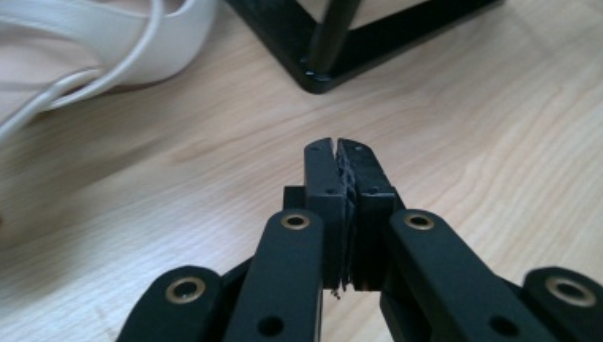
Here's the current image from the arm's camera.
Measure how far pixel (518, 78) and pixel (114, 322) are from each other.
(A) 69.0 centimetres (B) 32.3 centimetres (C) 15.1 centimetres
(B) 32.3 centimetres
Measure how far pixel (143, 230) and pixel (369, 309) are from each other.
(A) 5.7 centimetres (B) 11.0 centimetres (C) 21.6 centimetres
(B) 11.0 centimetres
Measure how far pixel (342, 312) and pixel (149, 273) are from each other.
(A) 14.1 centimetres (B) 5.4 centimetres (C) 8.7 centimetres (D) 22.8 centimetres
(C) 8.7 centimetres
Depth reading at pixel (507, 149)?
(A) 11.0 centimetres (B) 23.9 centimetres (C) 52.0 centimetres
(B) 23.9 centimetres
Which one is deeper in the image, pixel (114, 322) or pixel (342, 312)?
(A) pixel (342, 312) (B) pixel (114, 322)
(A) pixel (342, 312)
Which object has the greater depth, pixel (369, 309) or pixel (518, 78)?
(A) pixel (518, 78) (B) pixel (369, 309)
(A) pixel (518, 78)
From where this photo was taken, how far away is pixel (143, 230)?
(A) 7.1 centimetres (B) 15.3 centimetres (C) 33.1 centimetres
(B) 15.3 centimetres
